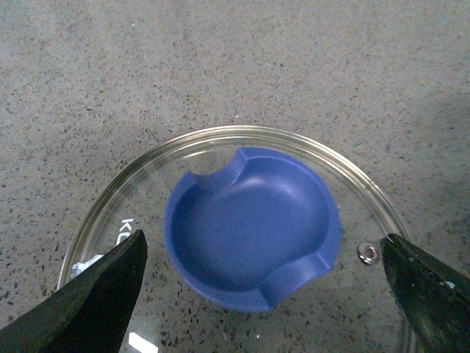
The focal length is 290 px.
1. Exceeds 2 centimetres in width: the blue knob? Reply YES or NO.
YES
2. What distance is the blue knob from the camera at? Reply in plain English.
The photo places the blue knob at a depth of 10.1 centimetres.
